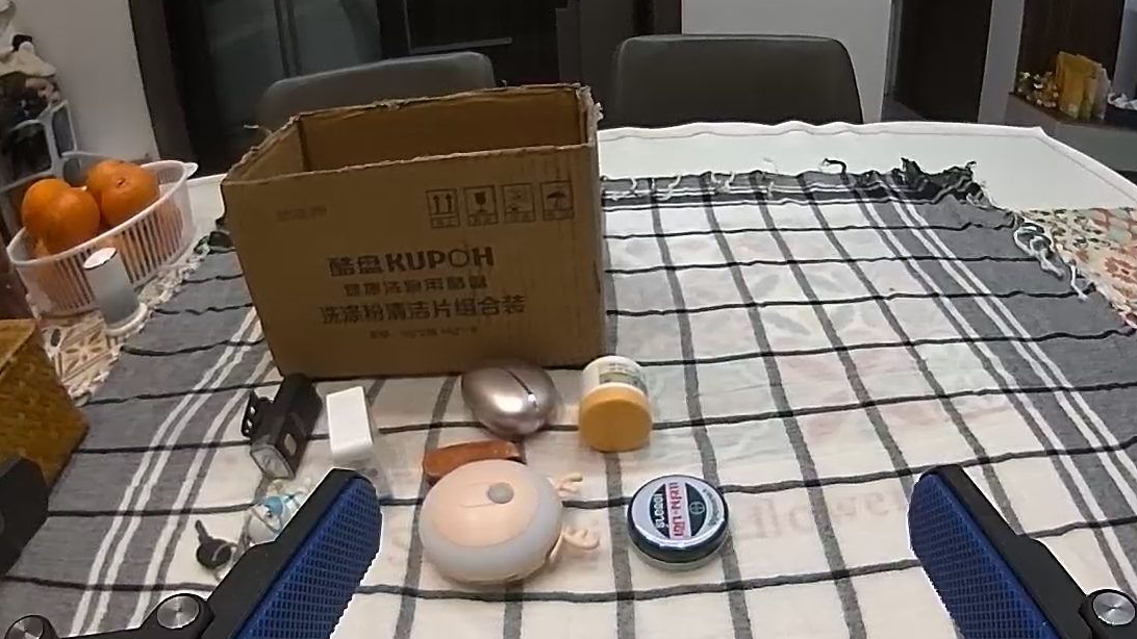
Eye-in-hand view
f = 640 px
Suppose a fan blew on the checked cloth at pixel (841, 405) from the side that faces the centre of the picture. Which way would it get pushed, left or right?
right
A curtain is raised over the photo from its bottom edge. Which of the silver mouse or the round pink gadget gets covered first?
the round pink gadget
